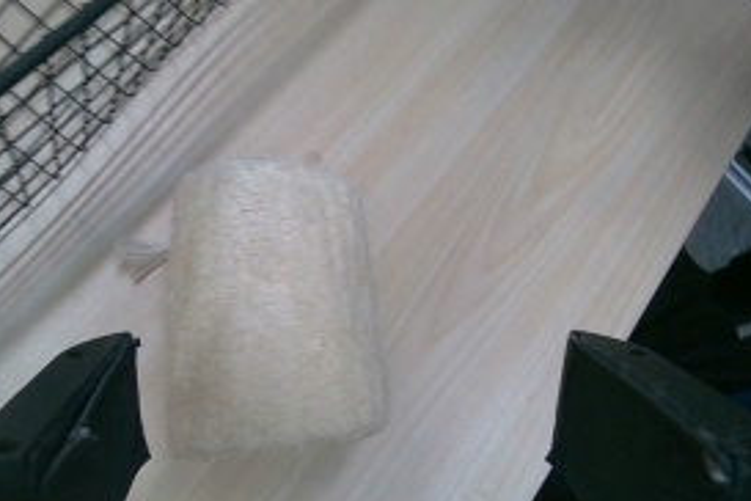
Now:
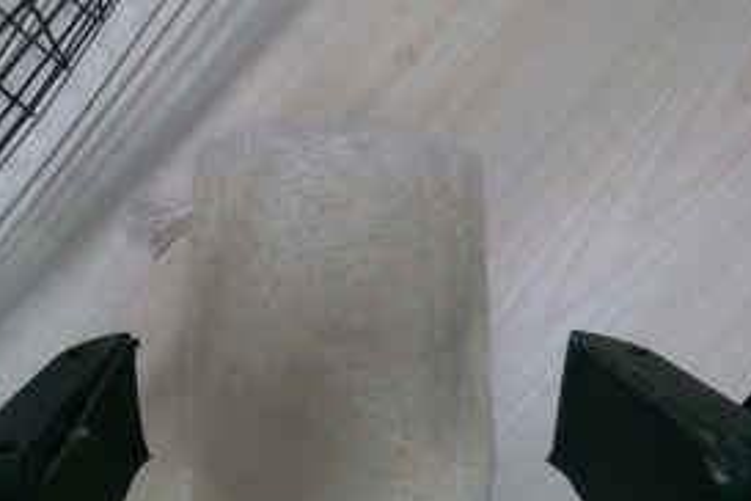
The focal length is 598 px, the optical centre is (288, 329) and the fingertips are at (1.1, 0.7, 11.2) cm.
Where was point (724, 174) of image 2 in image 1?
[539, 240]
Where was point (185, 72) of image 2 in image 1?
[162, 162]
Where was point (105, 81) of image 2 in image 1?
[106, 164]
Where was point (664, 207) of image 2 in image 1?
[501, 261]
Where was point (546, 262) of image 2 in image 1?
[423, 297]
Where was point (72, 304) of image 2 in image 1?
[70, 319]
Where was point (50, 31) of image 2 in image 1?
[68, 129]
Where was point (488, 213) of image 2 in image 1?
[375, 261]
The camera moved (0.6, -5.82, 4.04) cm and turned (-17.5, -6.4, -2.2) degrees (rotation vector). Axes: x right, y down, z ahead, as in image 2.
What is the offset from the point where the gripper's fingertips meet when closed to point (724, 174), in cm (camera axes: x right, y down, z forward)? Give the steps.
Match in image 1: (539, 240)
Lens distortion: small
Without the rotation = (539, 240) rotated by (17.5, 6.4, 2.2) degrees = (661, 39)
Disparity in y = 39 - 174 = -135 px
Pixels from centre = 39 - 329 = -290 px
Depth = (focal length × move down - pixels from centre × move ahead) / disparity = (598 × (-5.82) - (-290) × 4.04) / (-135) = (-3480.36 - (-1171.6)) / (-135) = -2308.76 / (-135) = 17.1 cm
Right of the camera = (x - centre x) × depth / focal length = (724 - 288) × 17.1 / 598 = 12.5 cm
Down from the camera = (y - centre y) × depth / focal length = (174 - 329) × 17.1 / 598 = -4.4 cm
Offset = (right, down, depth) - fingertips = (12.5, -4.4, 17.1) - (1.1, 0.7, 11.2) = (11.4, -5.1, 5.9) cm
If I closed now, would that point be between the fingertips? no
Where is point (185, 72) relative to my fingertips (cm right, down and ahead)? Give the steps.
Match in image 1: (162, 162)
Lens distortion: small
Without the rotation = (162, 162) rotated by (17.5, 6.4, 2.2) degrees = (229, -60)
Disparity in y = -60 - 72 = -132 px
Pixels from centre = -60 - 329 = -389 px
Depth = (focal length × move down - pixels from centre × move ahead) / disparity = (598 × (-5.82) - (-389) × 4.04) / (-132) = (-3480.36 - (-1571.56)) / (-132) = -1908.8 / (-132) = 14.5 cm
Right of the camera = (x - centre x) × depth / focal length = (185 - 288) × 14.5 / 598 = -2.5 cm
Down from the camera = (y - centre y) × depth / focal length = (72 - 329) × 14.5 / 598 = -6.2 cm
Offset = (right, down, depth) - fingertips = (-2.5, -6.2, 14.5) - (1.1, 0.7, 11.2) = (-3.6, -6.9, 3.3) cm
If I closed now, would that point be between the fingertips? no
